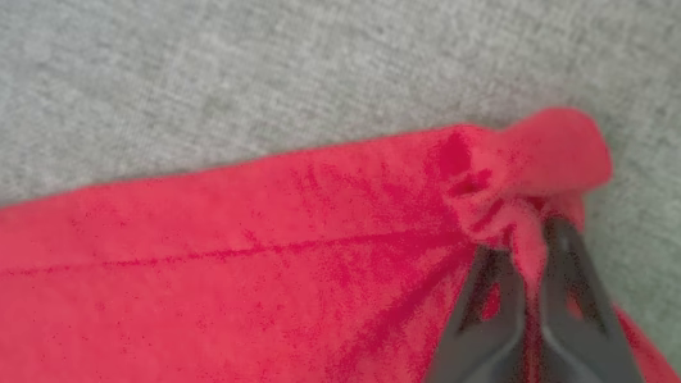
Query: Is distance camera to the point at (68, 274) smaller than 2.1in?
Result: Nope.
Query: Is distance camera to the point at (445, 54) smaller than 2in?
Result: Nope.
Query: Is distance camera to the point at (317, 293) smaller than 10in?
Result: Yep.
Query: Is distance camera to the point at (302, 67) smaller than 5in?
Result: Yep.
Query: Is distance camera to the point at (595, 130) smaller than 2in?
Result: Nope.
Query: Is distance camera to the point at (318, 267) smaller than 2in?
Result: Nope.
Query: What's the camera's distance to the point at (413, 135)? (Unit: inches) Roughly is fine.
Result: 4in.
